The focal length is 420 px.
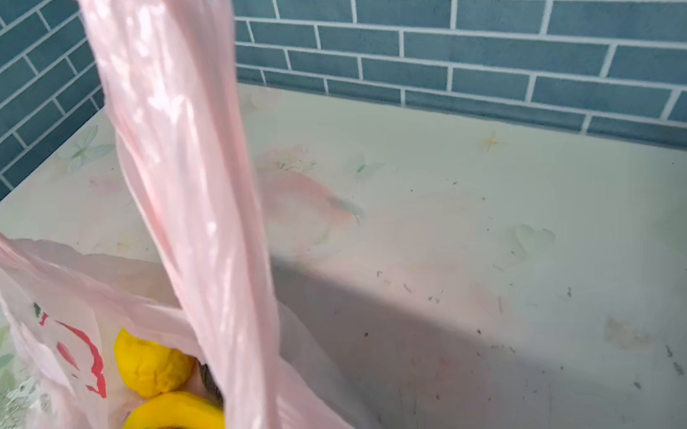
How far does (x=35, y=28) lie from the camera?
618 mm

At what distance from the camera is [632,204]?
0.46 m

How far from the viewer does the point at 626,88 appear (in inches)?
19.52

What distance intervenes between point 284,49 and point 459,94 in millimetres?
263

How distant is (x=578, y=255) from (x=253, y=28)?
504mm

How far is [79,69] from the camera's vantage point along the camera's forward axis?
0.71m

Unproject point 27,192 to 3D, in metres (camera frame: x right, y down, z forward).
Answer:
(-0.507, -0.032, 0.584)

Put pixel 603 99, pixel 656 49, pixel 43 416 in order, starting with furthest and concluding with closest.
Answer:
pixel 603 99
pixel 656 49
pixel 43 416

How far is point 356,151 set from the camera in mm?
553

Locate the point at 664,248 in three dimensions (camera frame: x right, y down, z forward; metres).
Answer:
(0.272, 0.027, 0.431)

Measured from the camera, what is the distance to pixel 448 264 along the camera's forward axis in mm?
438

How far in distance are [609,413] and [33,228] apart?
67.1 cm

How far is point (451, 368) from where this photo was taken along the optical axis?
37.6 centimetres

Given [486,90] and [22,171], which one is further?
[22,171]

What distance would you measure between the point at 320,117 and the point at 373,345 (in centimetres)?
32.2

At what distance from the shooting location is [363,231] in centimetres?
47.3

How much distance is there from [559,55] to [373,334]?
34.1 cm

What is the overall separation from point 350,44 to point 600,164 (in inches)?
12.51

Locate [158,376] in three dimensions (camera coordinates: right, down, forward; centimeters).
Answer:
(-14.0, 11.5, 29.7)

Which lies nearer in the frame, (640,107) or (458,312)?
(458,312)

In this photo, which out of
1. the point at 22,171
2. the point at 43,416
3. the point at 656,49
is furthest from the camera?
the point at 22,171

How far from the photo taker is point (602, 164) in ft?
1.62
